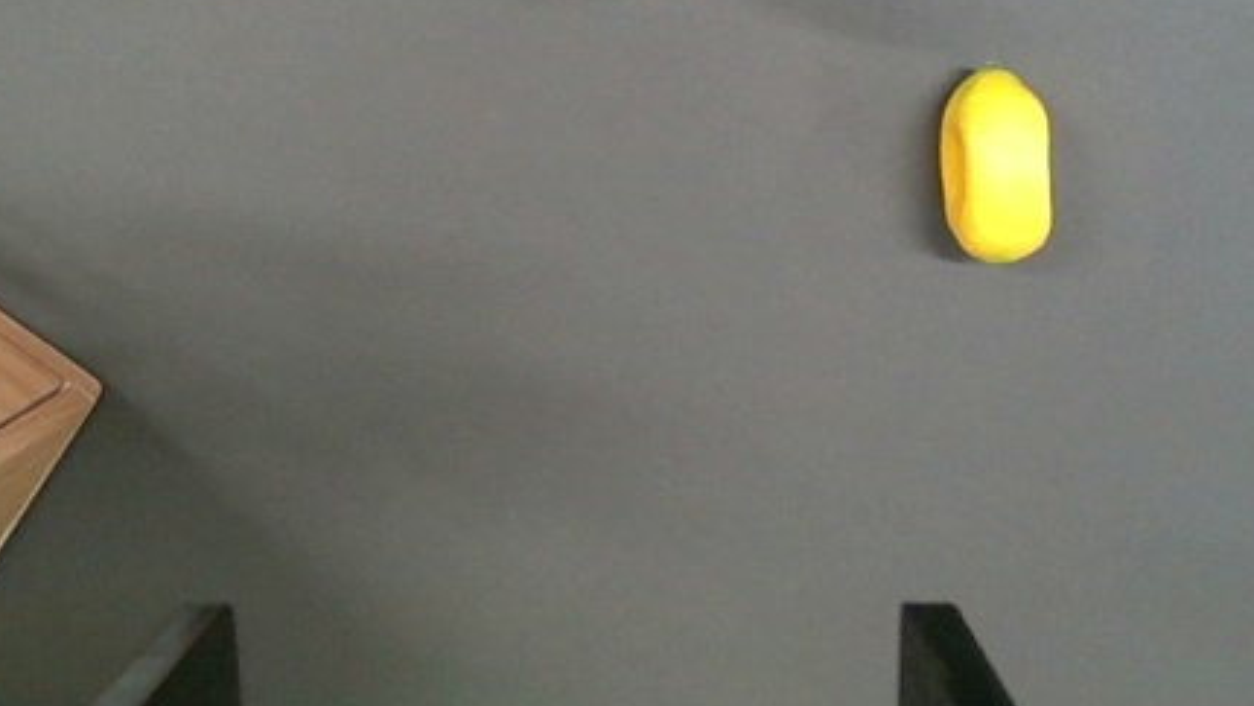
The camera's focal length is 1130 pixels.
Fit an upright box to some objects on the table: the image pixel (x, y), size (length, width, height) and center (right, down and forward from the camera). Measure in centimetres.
yellow oblong object: [995, 132], [7.9, 4.1, 4.8], [15.7, -8.5, 48.5] cm

